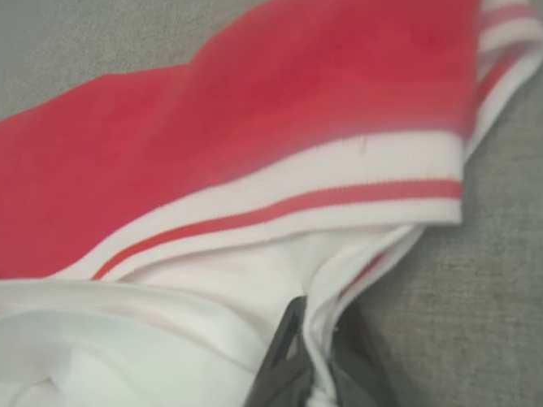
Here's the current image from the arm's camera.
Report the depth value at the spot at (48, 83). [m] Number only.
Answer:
0.263
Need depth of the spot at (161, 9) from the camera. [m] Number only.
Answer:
0.211
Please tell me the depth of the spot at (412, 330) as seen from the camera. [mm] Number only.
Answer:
84
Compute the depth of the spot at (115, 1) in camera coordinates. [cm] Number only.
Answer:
25.3
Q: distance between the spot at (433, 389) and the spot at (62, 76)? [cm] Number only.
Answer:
26.0
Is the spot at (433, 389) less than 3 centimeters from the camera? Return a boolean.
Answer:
false
